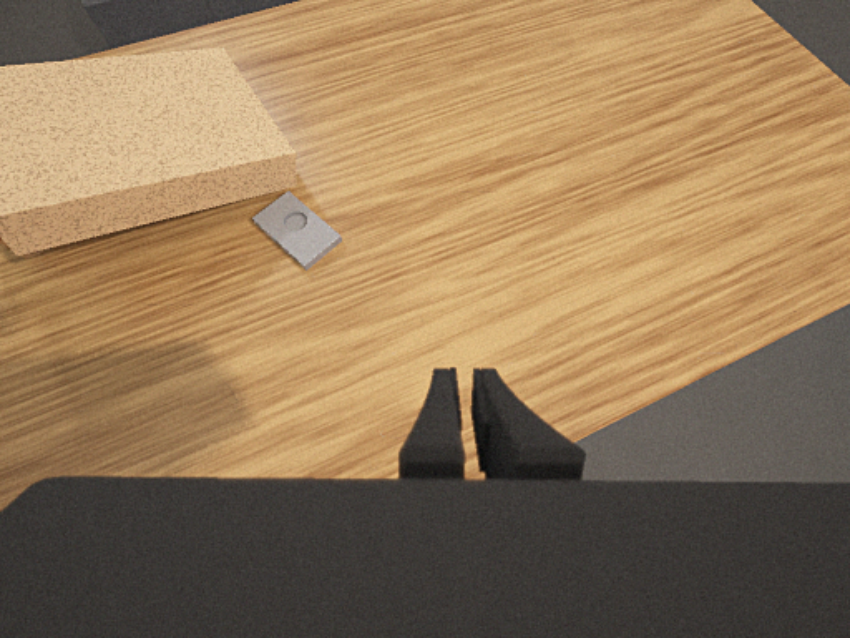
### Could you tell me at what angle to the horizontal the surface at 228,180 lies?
90 deg

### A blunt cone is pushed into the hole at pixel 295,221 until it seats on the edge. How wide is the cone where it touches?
2.0 cm

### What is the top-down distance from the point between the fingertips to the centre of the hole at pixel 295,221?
21.9 cm

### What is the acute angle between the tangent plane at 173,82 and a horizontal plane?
15 deg

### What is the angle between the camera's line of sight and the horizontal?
67 deg

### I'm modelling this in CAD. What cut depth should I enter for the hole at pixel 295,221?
0.5 cm

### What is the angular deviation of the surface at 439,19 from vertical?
90 deg

